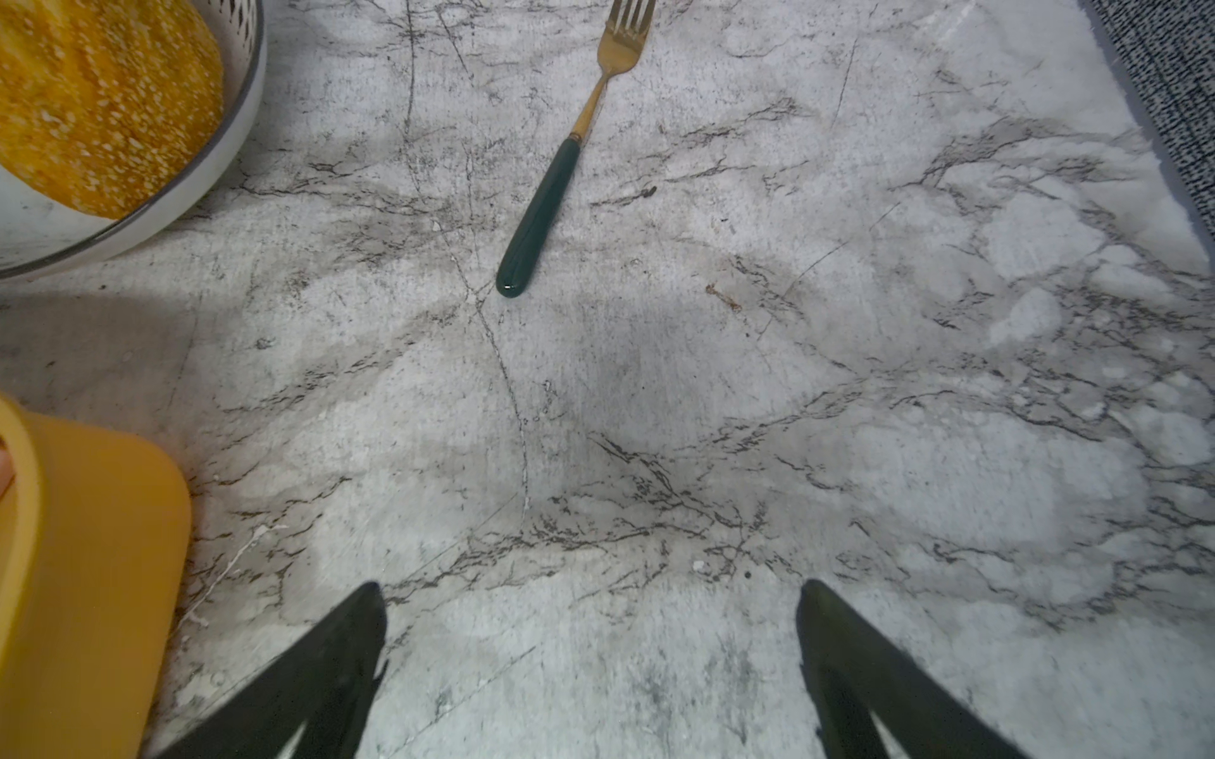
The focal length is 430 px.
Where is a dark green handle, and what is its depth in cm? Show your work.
Position in the image: (525, 246)
Edges: (505, 296), (569, 138)
Apparent span = √((569 - 505)² + (296 - 138)²) = 170 px
Real span ≈ 8.6 cm
Depth = focal length · real span / apparent span = 430 · 8.6 / 170 = 21.8 cm
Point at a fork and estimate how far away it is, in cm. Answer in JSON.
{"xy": [626, 49], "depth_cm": 24.4}
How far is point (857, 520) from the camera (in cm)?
17.6
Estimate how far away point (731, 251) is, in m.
0.210
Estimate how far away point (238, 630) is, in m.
0.168
